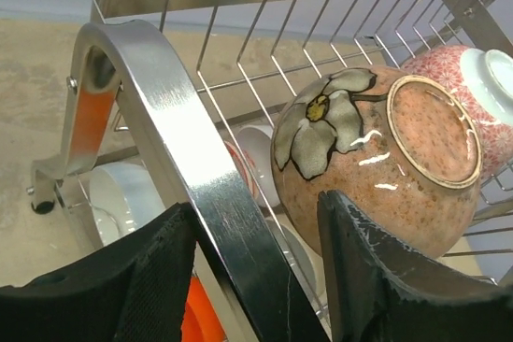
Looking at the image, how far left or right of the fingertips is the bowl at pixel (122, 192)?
Left 15.2 centimetres.
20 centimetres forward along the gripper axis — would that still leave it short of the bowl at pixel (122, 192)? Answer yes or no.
No.
